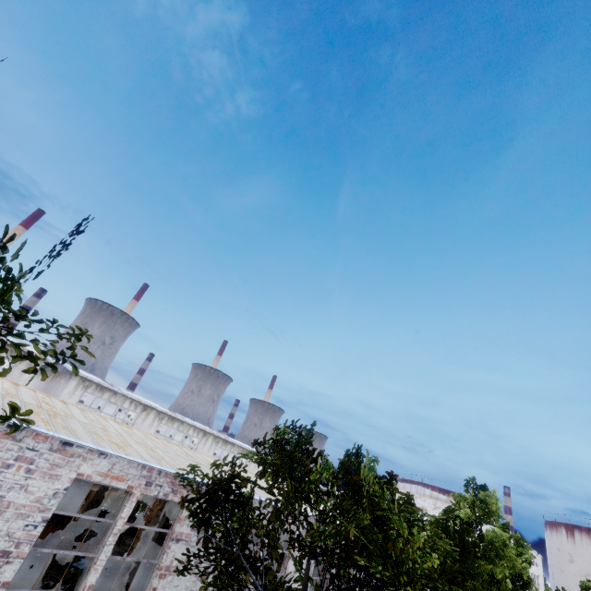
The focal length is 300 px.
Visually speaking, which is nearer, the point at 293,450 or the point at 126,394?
the point at 293,450

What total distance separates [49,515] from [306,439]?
21.8 ft

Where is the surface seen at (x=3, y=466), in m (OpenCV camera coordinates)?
(-6.81, 3.99, 6.88)

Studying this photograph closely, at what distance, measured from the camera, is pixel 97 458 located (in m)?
8.24

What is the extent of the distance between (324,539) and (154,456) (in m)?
7.55

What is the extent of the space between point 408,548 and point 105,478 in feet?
26.3

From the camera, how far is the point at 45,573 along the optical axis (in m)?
11.7

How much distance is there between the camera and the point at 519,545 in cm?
2636

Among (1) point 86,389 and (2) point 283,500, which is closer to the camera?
(2) point 283,500

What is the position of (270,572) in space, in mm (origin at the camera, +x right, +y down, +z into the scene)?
(-628, 6860, 7305)

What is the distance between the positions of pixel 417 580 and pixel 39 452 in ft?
30.4

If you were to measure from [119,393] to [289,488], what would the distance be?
1122 inches

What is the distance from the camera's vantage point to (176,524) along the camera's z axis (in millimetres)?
9625

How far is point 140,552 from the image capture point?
1134 centimetres

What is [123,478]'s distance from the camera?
8641 mm

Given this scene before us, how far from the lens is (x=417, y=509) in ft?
21.5

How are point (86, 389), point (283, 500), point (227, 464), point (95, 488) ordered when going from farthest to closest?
point (86, 389) → point (95, 488) → point (227, 464) → point (283, 500)

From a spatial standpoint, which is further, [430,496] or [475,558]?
[430,496]

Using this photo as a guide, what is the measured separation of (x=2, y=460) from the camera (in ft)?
22.6

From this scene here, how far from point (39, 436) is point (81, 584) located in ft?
13.5

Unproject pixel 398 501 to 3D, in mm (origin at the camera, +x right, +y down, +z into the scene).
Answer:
(2390, 4791, 6859)

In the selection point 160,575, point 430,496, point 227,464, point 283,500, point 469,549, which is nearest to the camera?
point 283,500

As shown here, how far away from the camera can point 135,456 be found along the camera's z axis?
9.16 metres
